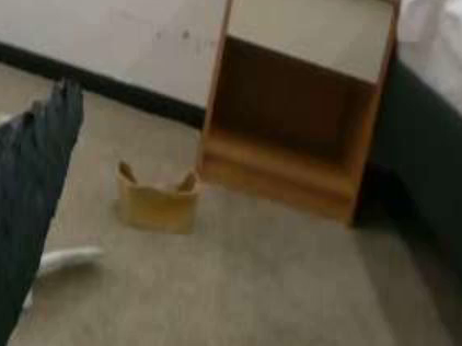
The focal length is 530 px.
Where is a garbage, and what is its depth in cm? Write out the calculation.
Pixel: (146, 205)
Edge pixels: (118, 193), (196, 203)
Size in pixels = sqrt((196 - 118)^2 + (203 - 193)^2) = 79 px
True size: about 15.1 cm
Depth = focal length * true size / size in pixels = 530 * 15.1 / 79 = 101.3 cm
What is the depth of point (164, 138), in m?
1.44
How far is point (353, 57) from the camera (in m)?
1.25
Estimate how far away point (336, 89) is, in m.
1.55
